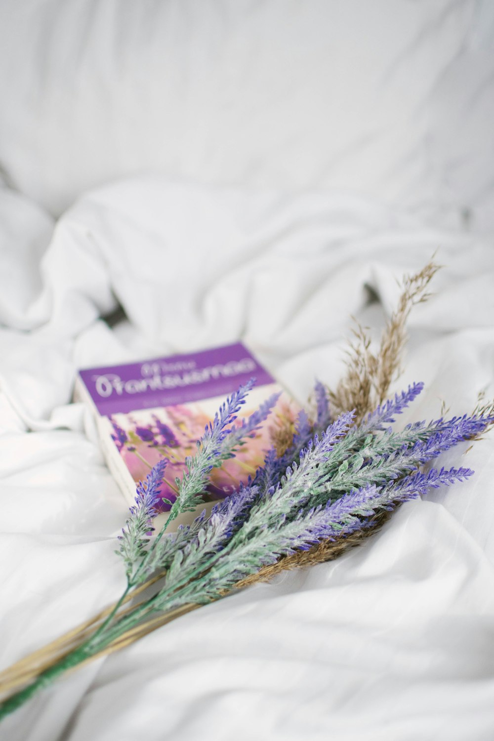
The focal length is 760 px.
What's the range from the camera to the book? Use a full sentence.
The estimated depth of the book from the camera is 52.2 cm.
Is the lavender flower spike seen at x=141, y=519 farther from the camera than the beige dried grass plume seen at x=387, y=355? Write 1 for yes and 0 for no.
0
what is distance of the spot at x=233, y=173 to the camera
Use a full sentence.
Relative to the camera, the spot at x=233, y=173 sits at a depth of 65.2 cm.
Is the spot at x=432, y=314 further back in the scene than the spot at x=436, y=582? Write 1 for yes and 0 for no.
1
